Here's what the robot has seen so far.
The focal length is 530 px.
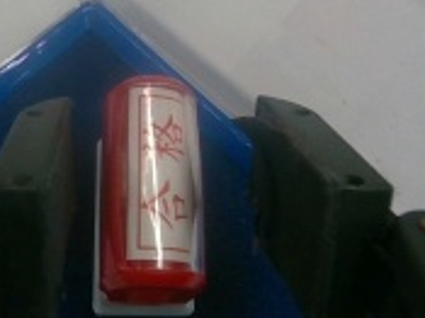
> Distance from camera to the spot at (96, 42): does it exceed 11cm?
Yes
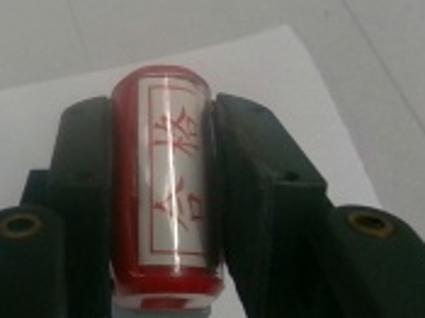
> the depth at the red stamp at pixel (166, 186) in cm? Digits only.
9.3
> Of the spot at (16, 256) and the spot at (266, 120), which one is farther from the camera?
spot at (266, 120)
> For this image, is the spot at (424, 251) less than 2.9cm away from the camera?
No
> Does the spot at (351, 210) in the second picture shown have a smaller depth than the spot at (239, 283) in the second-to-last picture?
Yes
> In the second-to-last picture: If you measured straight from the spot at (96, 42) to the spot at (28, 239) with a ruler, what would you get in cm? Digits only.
10.1
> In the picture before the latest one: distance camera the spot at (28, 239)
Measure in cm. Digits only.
7.1
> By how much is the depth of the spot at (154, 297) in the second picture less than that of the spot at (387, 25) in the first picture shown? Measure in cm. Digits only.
10.9
